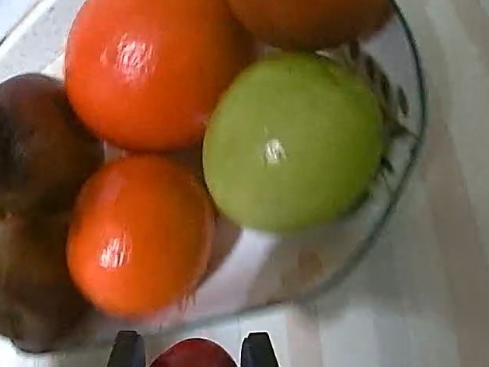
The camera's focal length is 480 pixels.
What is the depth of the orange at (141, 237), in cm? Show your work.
Real size ≈ 5.0 cm
Endpoints: (70, 223), (212, 251)
Apparent size = √((212 - 70)² + (251 - 223)²) = 145 px
Depth = focal length · real size / apparent size = 480 · 5.0 / 145 = 16.6 cm
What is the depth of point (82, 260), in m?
0.159
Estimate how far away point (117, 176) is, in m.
0.160
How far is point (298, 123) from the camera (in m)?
0.124
